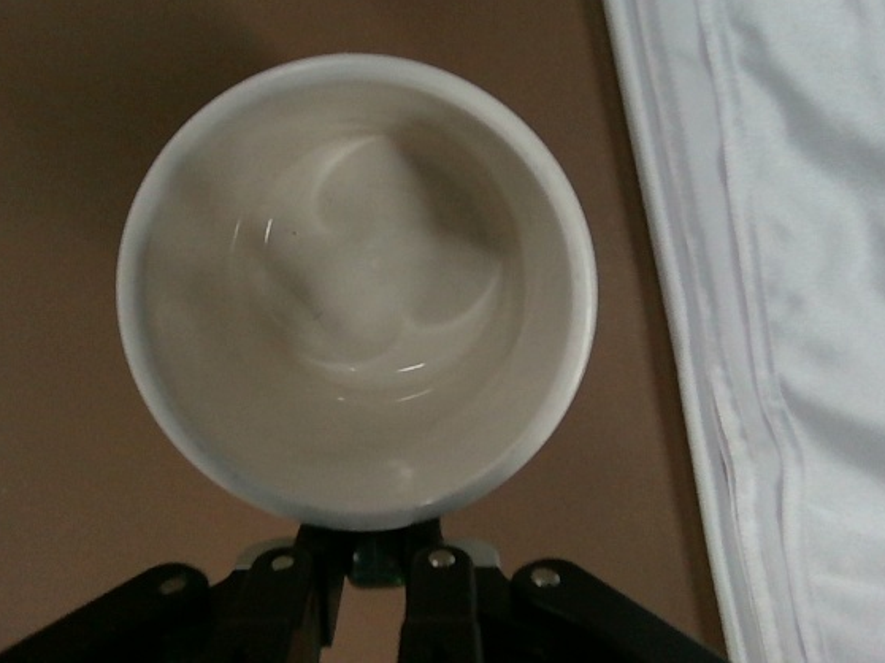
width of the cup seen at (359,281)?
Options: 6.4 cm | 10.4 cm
10.4 cm
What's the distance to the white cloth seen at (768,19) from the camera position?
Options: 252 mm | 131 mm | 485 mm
252 mm
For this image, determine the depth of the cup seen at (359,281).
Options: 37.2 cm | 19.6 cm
19.6 cm
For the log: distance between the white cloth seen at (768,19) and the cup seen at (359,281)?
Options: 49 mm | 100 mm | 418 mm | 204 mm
204 mm
